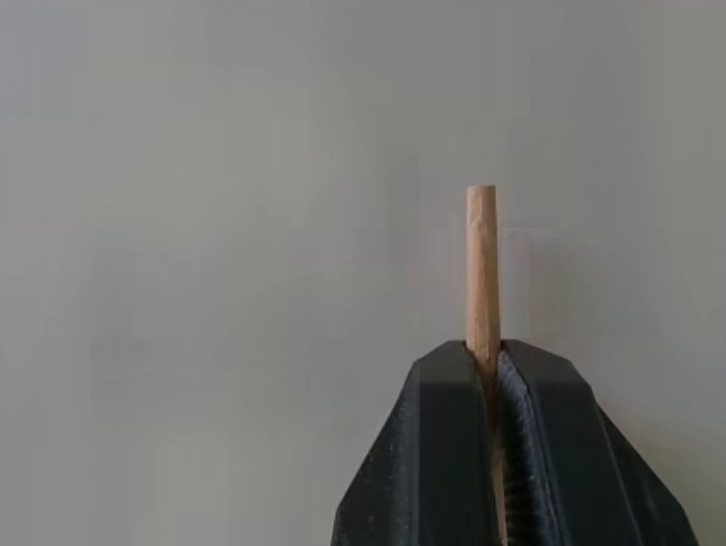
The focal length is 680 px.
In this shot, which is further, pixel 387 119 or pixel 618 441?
pixel 387 119

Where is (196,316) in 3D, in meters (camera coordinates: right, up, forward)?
(-0.028, -0.007, 0.118)

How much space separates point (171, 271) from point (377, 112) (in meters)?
0.046

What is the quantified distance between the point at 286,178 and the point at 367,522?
0.072 metres

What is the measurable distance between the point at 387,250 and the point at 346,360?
2.0cm

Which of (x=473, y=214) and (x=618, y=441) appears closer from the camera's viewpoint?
(x=618, y=441)

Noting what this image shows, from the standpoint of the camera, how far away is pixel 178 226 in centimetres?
12.0

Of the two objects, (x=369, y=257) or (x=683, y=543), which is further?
(x=369, y=257)

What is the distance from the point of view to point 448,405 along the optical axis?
0.071m

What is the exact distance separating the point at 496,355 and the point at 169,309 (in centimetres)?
5.8

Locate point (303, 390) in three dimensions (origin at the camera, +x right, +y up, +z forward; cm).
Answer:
(-1.0, -2.0, 11.5)

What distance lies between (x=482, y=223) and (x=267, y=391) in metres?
0.046

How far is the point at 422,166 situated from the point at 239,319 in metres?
0.042

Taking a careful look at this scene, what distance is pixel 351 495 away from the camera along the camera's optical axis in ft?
0.220

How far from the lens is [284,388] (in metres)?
0.115

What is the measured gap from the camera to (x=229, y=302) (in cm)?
11.8

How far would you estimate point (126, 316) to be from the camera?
118 mm

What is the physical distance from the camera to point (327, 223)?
4.73 inches

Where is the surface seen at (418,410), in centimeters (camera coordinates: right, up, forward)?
(0.6, -1.5, 7.1)

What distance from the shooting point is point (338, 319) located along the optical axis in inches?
4.62

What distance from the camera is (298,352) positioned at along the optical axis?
116 mm
